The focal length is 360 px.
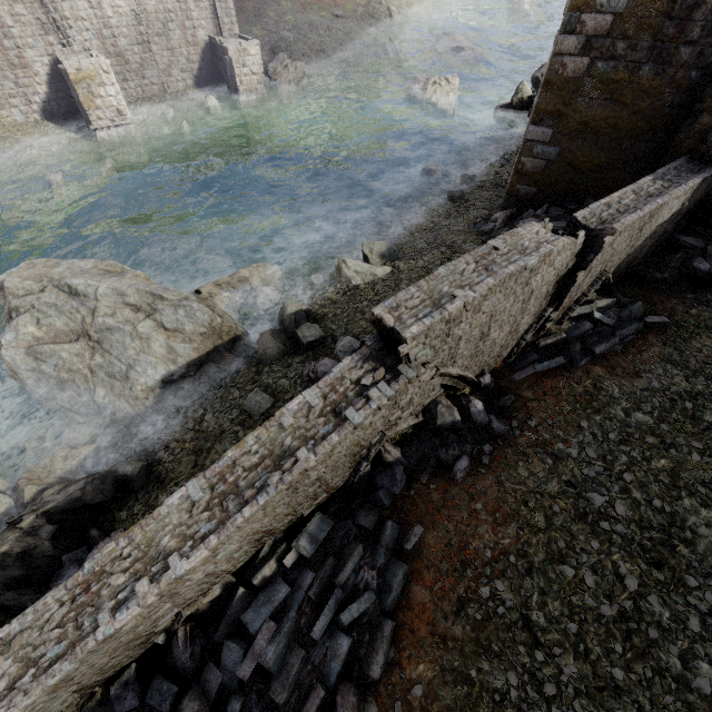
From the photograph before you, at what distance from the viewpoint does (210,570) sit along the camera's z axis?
16.6ft

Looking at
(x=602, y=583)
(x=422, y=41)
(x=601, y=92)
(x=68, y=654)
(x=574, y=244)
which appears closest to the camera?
(x=68, y=654)

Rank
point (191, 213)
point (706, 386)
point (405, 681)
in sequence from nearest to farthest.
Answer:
point (405, 681) < point (706, 386) < point (191, 213)

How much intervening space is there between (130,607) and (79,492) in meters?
4.29

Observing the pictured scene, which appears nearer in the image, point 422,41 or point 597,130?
point 597,130

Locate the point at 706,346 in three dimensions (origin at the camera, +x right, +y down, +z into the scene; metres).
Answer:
(8.00, -0.22, 8.12)

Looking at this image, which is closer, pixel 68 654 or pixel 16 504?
pixel 68 654

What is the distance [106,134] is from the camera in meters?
21.5

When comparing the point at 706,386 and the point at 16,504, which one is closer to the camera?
the point at 706,386

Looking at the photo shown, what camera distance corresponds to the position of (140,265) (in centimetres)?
1608

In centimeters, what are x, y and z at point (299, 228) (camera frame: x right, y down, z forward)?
(-273, -620, 1733)

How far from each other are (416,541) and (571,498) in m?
2.82

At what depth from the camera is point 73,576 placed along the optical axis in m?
4.48

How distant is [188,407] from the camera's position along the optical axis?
31.4 ft

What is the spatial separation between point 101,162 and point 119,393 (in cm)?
1748

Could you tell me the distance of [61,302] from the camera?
33.3ft

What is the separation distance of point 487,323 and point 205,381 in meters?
7.64

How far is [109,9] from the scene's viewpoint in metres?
20.8

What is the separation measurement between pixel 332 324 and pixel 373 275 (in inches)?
97.7

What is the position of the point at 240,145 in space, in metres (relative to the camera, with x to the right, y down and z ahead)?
(-7.30, -13.36, 22.56)

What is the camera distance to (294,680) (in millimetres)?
4863

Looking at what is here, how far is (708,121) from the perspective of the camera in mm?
8602

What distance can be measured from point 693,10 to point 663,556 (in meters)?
11.8
